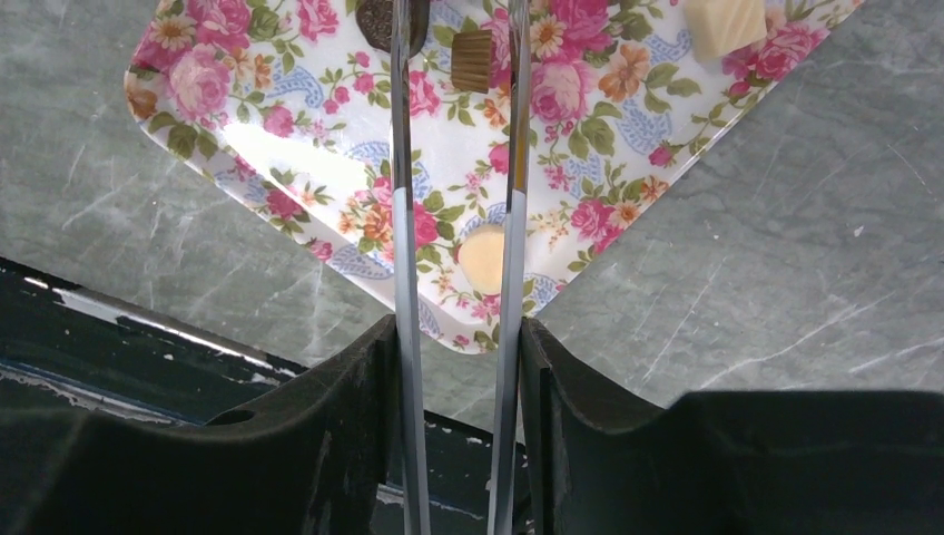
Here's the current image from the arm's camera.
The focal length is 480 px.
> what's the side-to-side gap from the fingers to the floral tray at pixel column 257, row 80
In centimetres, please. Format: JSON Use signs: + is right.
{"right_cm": -9.5}
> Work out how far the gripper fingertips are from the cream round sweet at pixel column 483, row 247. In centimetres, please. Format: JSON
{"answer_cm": 8.8}
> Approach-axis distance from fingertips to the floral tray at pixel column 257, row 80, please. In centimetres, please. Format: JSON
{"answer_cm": 12.0}
